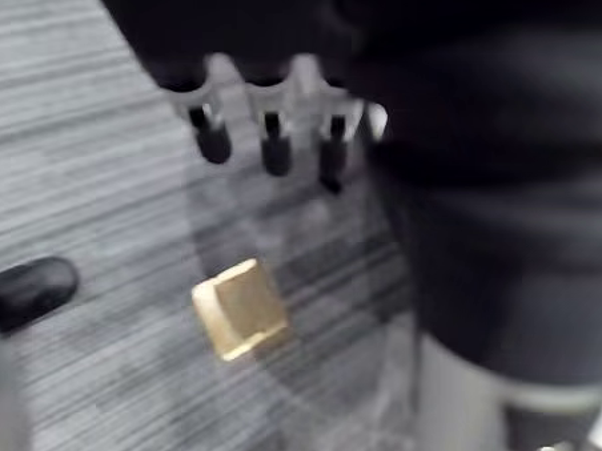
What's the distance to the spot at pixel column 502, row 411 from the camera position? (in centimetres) 11.8cm
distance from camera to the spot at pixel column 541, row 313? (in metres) 0.081m
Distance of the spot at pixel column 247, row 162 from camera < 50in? yes
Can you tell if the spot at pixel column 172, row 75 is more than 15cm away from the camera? no
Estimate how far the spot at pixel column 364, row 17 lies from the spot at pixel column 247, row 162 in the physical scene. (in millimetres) 499mm
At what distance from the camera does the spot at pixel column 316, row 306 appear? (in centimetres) 56.4cm
